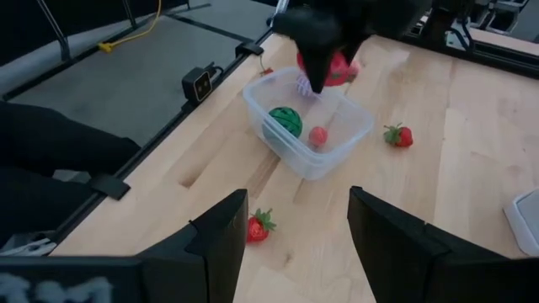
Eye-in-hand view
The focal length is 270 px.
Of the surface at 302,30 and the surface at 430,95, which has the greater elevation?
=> The surface at 302,30 is higher.
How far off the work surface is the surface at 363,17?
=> It's 20.7 cm up.
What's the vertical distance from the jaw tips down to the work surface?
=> The drop is 23.9 cm.
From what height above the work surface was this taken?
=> It's 33.6 cm up.
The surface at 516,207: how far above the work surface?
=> It's 1.8 cm up.
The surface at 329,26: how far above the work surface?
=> Its height is 22.3 cm.
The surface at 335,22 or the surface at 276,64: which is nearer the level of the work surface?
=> The surface at 276,64 is lower.
